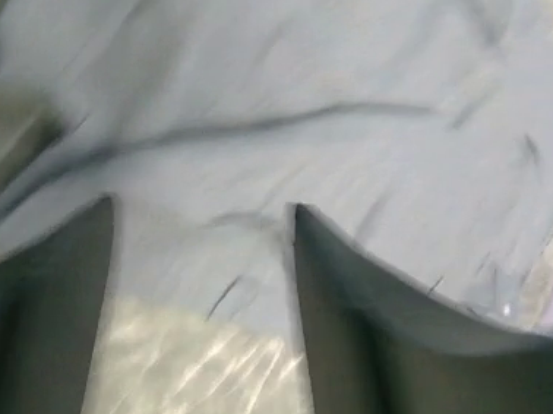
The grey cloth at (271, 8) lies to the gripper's right.
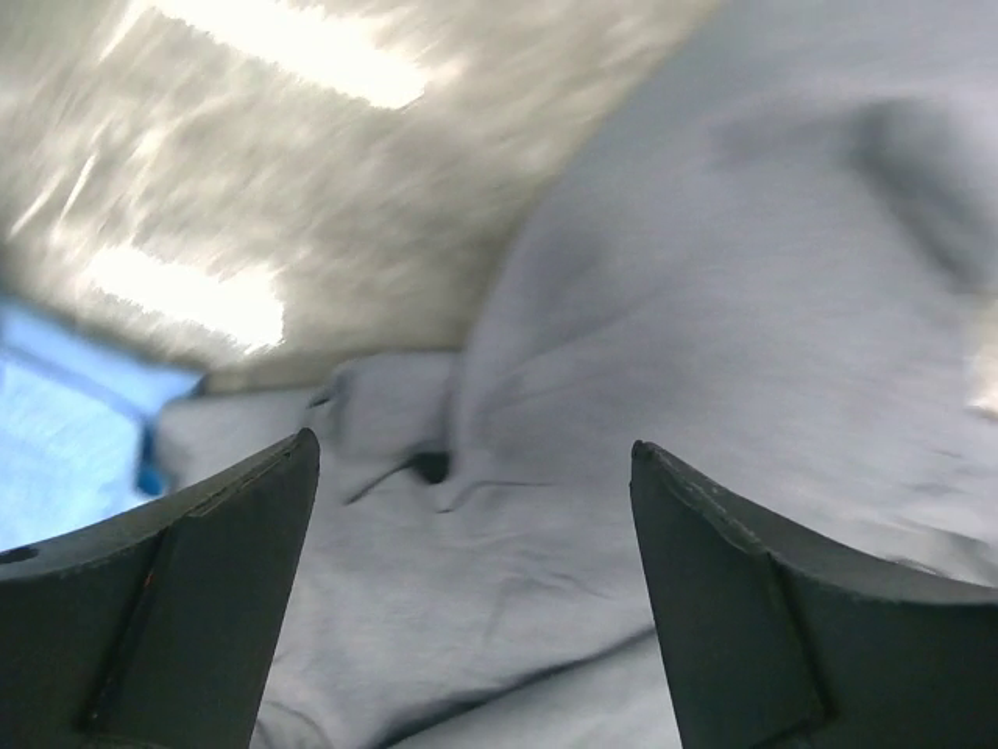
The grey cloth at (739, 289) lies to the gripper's right.
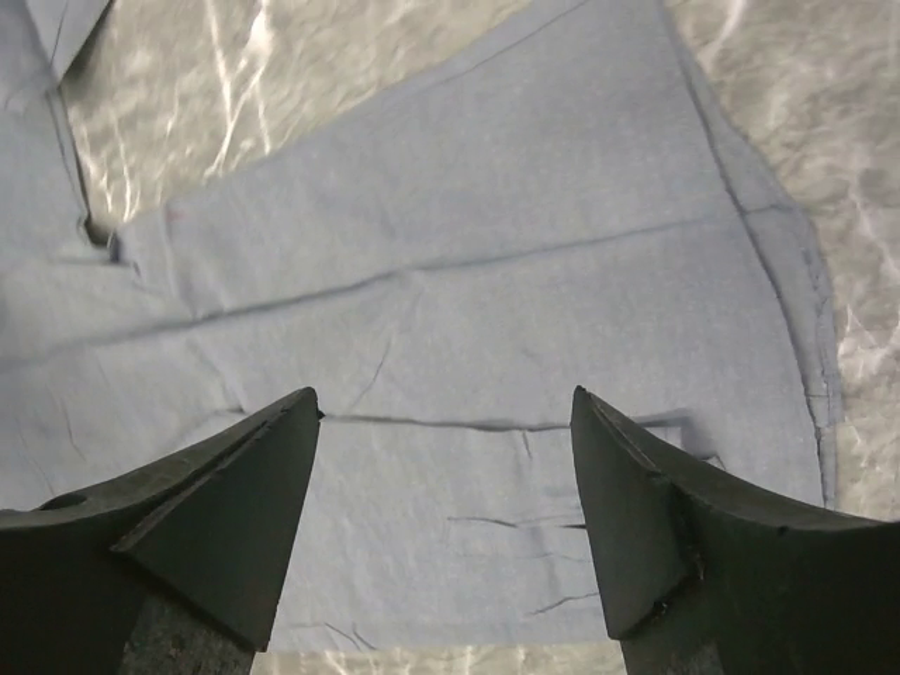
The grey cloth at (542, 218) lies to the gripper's right.
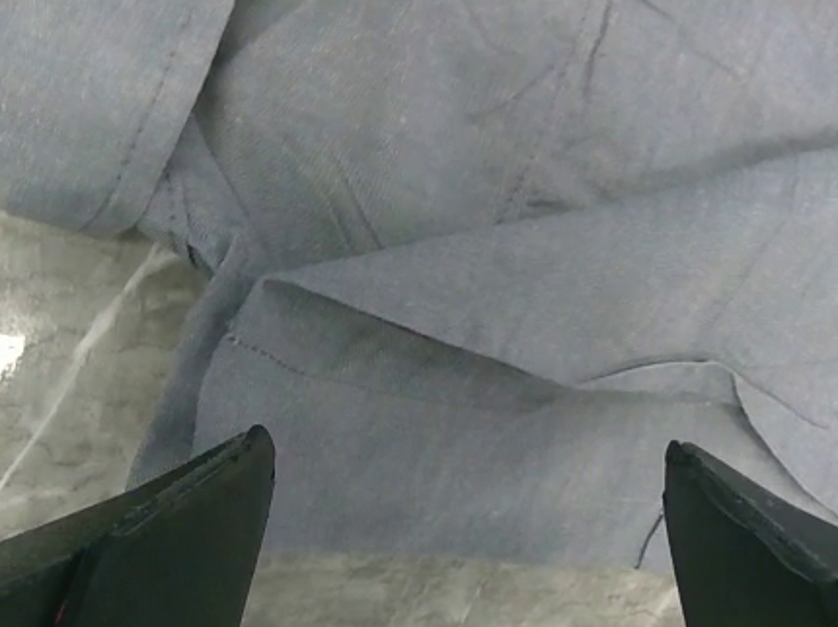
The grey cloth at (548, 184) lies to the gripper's right.
